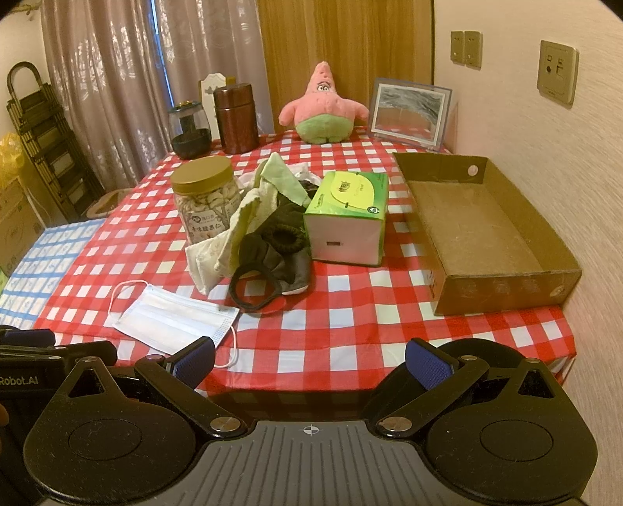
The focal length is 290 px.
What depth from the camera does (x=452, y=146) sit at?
68.3 cm

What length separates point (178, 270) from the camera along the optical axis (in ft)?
1.371

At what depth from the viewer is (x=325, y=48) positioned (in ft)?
2.265

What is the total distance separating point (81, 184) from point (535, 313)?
2707 mm

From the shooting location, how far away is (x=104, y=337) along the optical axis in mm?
313

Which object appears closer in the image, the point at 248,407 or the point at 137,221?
the point at 248,407

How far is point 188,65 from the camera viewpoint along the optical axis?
1.386m

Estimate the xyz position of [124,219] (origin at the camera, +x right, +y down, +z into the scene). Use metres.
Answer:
(-0.421, -0.081, 0.560)

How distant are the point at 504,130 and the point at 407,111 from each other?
0.300 m

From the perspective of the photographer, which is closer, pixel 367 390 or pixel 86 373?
pixel 86 373

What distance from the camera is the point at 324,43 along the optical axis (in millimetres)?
682

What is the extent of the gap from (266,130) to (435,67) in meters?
0.585

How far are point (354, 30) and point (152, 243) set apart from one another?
75.7cm

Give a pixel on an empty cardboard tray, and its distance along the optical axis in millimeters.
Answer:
(479,233), 414 millimeters

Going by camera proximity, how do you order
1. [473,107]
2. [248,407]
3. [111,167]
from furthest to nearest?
[111,167]
[473,107]
[248,407]

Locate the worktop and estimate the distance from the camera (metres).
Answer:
[350,312], 0.329 metres

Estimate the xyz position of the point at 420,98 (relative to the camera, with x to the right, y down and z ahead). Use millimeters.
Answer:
(274, -394, 629)

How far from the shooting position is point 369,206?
0.346 meters

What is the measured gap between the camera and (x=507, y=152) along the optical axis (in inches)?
16.77
